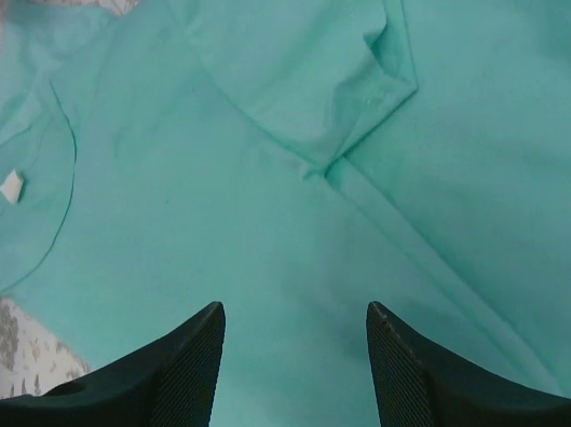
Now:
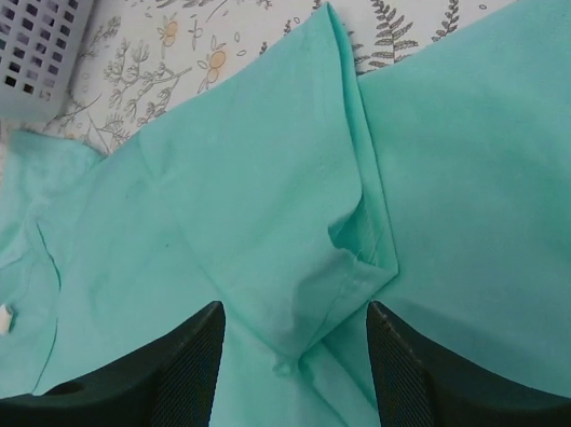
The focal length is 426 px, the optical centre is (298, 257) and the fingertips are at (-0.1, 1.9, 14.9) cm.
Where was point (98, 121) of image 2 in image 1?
out of view
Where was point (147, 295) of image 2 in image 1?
[172, 139]
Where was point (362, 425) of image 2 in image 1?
[384, 220]
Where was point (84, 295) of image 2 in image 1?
[103, 150]
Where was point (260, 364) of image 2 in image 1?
[288, 175]
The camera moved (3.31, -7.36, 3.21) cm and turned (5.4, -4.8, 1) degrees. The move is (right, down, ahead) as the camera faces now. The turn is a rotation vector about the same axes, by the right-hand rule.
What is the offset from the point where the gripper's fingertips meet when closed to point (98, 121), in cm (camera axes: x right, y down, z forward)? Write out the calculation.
Match in image 1: out of view, so can't triangulate
Depth ≈ 32.3 cm
Right of the camera ≈ -15.3 cm
Down from the camera ≈ -10.4 cm
From the fingertips = (right, down, depth) − fingertips = (-15.3, -10.4, 32.3) − (-0.1, 1.9, 14.9) = (-15.2, -12.3, 17.4) cm
Would closing now pinch that exact spot? no
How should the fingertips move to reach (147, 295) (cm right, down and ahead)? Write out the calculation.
Match in image 1: (172, 139)
Lens distortion: small
Corrected for the turn = (172, 139) rotated by (-5.4, 4.8, -1) degrees = (211, 185)
Disparity in y = 185 − 295 = -110 px
Pixels from centre = 185 − 257 = -72 px
Depth = (focal length × move down − pixels from centre × move ahead) / disparity = (426 × (-7.36) − (-72) × 3.21) / (-110) = (-3135.36 − (-231.12)) / (-110) = -2904.24 / (-110) = 26.4 cm
Right of the camera = (x − centre x) × depth / focal length = (147 − 298) × 26.4 / 426 = -9.4 cm
Down from the camera = (y − centre y) × depth / focal length = (295 − 257) × 26.4 / 426 = 2.4 cm
From the fingertips = (right, down, depth) − fingertips = (-9.4, 2.4, 26.4) − (-0.1, 1.9, 14.9) = (-9.3, 0.5, 11.5) cm
Would closing now pinch that exact spot? no
